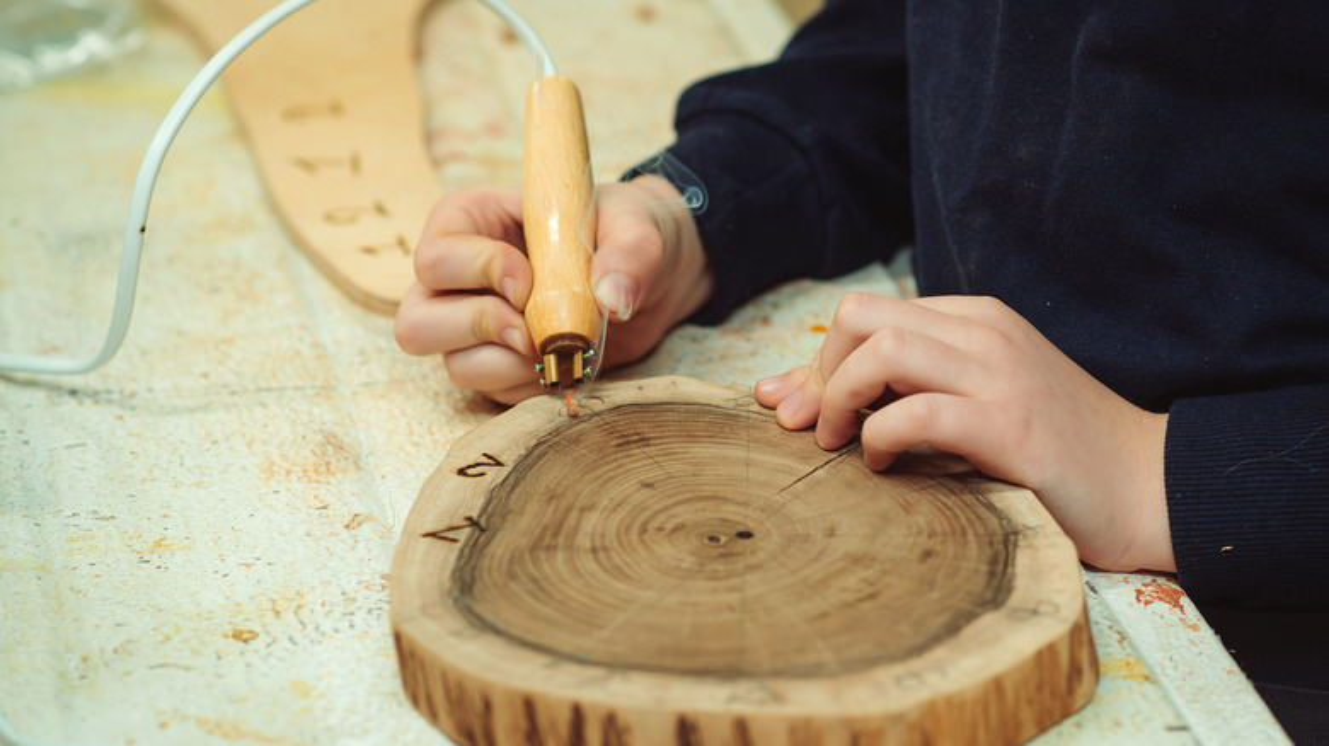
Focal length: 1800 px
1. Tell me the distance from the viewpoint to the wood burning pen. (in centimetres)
74.7 cm
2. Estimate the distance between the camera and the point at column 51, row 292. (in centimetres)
90.0 cm
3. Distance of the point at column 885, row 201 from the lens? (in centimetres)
93.9 cm
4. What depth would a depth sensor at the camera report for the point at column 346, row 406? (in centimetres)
81.2 cm
